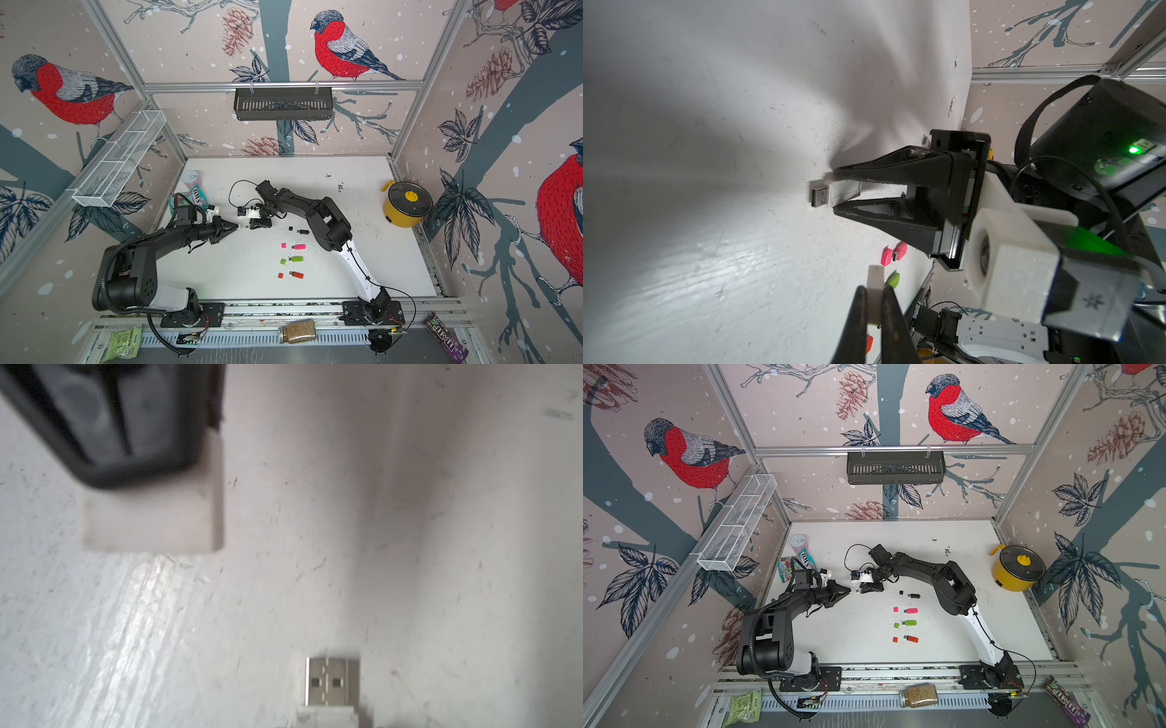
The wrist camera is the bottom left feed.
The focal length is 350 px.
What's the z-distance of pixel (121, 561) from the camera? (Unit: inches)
Around 4.7 in.

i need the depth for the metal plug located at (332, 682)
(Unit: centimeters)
Around 9.9 cm.

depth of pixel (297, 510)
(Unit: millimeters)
Around 116 mm.

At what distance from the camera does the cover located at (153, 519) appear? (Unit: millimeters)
Around 48 mm.

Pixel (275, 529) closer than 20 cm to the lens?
Yes.

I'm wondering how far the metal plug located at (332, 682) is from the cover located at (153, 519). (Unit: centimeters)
Around 7.2 cm.

